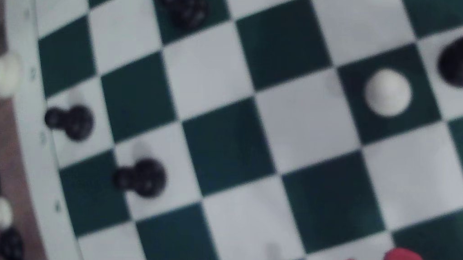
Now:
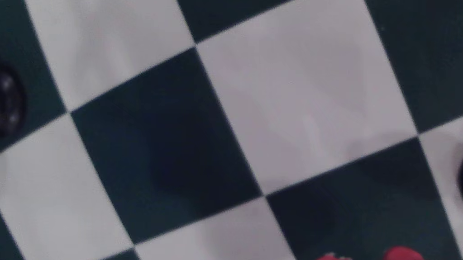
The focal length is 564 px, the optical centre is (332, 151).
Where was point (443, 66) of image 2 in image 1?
[429, 7]
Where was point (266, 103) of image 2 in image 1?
[341, 19]
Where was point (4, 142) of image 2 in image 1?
[184, 33]
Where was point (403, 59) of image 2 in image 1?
[409, 3]
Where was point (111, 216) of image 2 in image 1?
[245, 76]
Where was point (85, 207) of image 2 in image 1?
[230, 70]
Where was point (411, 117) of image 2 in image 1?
[412, 31]
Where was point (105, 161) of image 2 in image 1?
[249, 45]
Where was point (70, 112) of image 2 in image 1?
[233, 19]
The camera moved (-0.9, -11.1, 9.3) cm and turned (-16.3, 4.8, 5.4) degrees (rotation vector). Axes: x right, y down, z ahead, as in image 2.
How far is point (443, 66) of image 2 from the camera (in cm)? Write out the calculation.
Match in image 1: (429, 7)
Lens distortion: too large to triangulate
Depth ≈ 11.8 cm
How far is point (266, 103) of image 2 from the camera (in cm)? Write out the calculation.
Match in image 1: (341, 19)
Lens distortion: small
Without the rotation = (341, 19) rotated by (16.3, -4.8, -5.4) degrees = (269, -166)
Shift in y = -166 - 103 = -269 px
Pixels from centre = -166 - 151 = -317 px
Depth = (focal length × move down - pixels from centre × move ahead) / shift = (564 × (-11.1) - (-317) × 9.3) / (-269) = (-6260.4 - (-2948.1)) / (-269) = -3312.3 / (-269) = 12.3 cm
